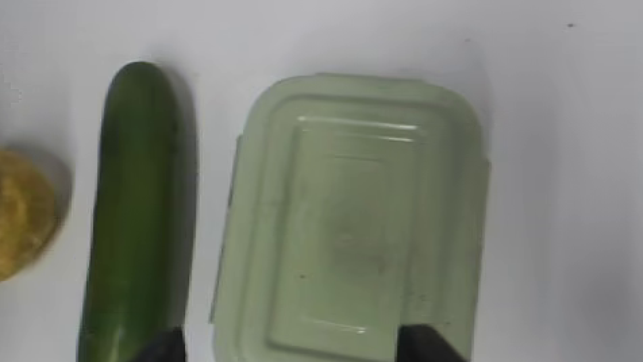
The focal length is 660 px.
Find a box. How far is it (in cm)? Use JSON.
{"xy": [350, 247], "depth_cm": 26.8}
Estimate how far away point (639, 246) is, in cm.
30.6
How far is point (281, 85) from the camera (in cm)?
28.7
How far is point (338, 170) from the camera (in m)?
0.27
